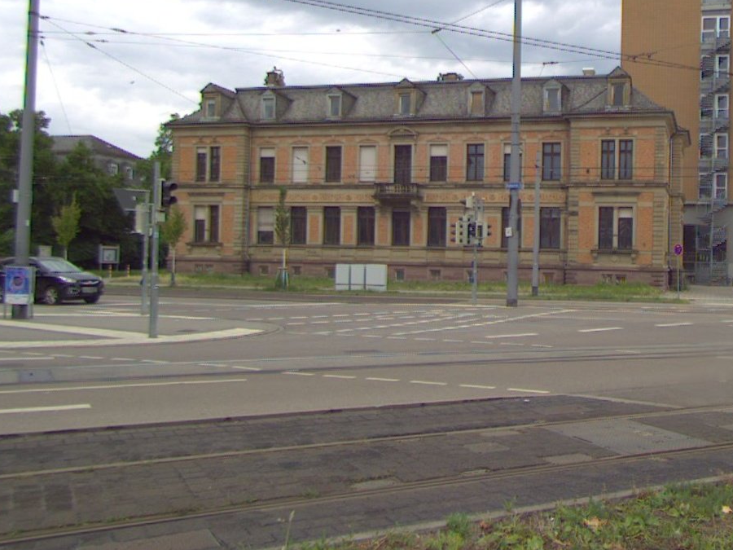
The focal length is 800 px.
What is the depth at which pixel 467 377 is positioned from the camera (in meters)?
10.3

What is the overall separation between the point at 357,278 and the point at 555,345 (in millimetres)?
31691

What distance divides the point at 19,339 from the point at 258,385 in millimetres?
7904

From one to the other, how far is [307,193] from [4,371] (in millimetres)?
47403

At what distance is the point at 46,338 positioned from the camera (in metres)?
16.1

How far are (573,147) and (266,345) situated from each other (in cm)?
3918

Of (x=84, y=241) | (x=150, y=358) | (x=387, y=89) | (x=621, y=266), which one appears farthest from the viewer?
(x=84, y=241)

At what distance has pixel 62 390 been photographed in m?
9.50

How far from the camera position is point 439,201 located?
180 ft

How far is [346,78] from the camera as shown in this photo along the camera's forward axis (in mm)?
59849

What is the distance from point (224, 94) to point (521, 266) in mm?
25821

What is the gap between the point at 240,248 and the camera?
59778 millimetres

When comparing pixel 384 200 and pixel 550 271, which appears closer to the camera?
pixel 550 271

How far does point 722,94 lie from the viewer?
71.0 meters

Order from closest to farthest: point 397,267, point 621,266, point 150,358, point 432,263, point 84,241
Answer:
point 150,358 < point 621,266 < point 432,263 < point 397,267 < point 84,241

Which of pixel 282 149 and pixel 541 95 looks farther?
pixel 282 149

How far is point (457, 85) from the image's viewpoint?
56.1 meters

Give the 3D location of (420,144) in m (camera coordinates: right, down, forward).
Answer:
(3.76, -8.55, 54.67)

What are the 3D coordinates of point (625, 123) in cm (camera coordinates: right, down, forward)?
(1618, -915, 4826)

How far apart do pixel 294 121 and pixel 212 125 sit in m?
6.19

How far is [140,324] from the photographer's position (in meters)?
18.8

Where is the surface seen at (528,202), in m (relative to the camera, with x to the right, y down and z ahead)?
(10.62, -4.56, 51.64)
